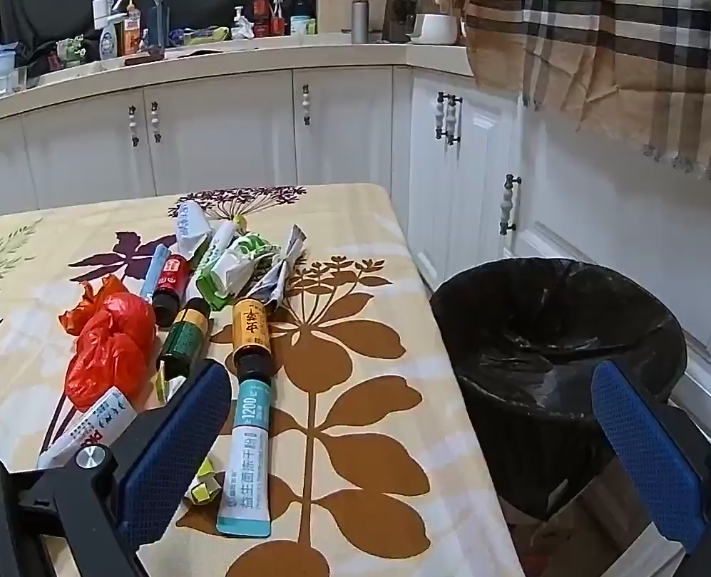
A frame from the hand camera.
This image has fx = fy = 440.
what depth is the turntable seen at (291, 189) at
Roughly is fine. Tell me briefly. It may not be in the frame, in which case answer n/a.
n/a

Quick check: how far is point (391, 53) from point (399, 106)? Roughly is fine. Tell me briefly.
Approximately 17 centimeters.

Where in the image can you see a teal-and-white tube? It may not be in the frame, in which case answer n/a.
(251, 458)

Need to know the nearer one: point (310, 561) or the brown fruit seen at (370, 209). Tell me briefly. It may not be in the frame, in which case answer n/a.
n/a

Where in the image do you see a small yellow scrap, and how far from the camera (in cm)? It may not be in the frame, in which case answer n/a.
(205, 486), 17 centimeters

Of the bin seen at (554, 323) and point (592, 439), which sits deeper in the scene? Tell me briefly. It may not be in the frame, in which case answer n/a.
That would be the bin seen at (554, 323).

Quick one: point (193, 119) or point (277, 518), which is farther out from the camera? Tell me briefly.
Point (193, 119) is further.

